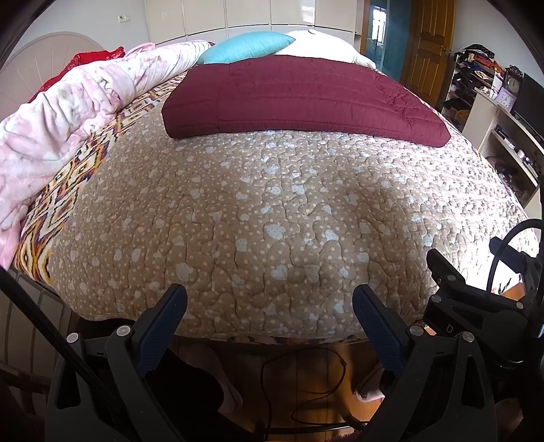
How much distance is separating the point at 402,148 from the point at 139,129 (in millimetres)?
532

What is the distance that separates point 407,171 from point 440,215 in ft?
0.278

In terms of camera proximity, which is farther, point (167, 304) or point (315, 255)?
point (315, 255)

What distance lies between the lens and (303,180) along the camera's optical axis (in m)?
0.239

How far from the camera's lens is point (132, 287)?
17.0 centimetres

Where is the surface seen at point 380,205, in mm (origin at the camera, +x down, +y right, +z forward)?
(-25, 126, 214)

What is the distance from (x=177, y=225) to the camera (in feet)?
0.658

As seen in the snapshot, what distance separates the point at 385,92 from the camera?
1.032 ft

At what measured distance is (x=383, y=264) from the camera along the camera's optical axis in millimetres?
176

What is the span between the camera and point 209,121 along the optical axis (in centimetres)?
27.8

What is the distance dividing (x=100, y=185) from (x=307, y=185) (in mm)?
329

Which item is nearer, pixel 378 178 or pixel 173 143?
pixel 378 178

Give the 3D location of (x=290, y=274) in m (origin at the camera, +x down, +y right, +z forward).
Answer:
(0.040, 0.017, 0.172)

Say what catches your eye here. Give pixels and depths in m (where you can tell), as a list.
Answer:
- teal pillow (248, 48): 0.667 m
- tan dotted quilt (272, 221): 0.202 m
- dark red quilted garment (299, 99): 0.256 m
- pink crumpled blanket (68, 112)

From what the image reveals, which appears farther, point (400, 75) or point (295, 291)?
point (400, 75)

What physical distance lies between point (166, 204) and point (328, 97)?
267mm

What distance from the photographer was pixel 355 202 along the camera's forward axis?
21.5cm

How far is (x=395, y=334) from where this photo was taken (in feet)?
0.208
